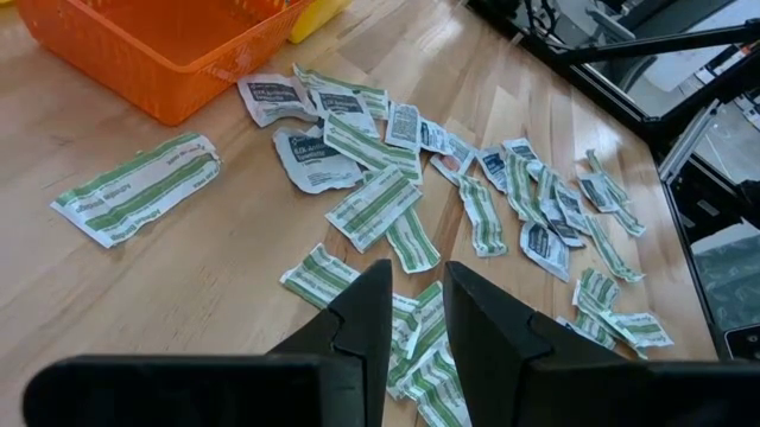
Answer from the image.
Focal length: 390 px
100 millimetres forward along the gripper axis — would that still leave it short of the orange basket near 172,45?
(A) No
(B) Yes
B
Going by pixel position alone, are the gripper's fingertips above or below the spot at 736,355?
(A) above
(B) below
A
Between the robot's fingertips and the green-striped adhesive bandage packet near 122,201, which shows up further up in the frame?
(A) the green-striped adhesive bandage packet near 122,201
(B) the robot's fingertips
A
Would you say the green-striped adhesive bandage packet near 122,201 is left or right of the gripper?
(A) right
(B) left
B
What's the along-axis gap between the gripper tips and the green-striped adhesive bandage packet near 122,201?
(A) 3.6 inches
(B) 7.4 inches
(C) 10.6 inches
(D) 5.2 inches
A
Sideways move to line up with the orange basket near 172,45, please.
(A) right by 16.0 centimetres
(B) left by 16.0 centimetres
B
